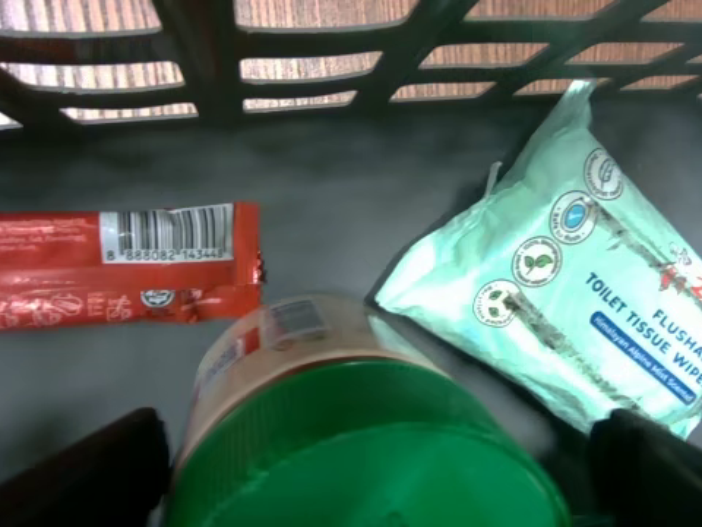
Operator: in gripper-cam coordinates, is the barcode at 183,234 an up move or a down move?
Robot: up
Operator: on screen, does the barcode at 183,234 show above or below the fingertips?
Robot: above
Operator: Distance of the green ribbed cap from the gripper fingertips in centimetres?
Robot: approx. 3 cm
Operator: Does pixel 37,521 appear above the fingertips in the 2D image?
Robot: no
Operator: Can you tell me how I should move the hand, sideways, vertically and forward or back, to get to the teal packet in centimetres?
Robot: right 5 cm, up 1 cm, forward 5 cm
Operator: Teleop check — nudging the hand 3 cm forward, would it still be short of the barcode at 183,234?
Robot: yes
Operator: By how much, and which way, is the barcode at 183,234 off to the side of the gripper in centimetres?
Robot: left 5 cm
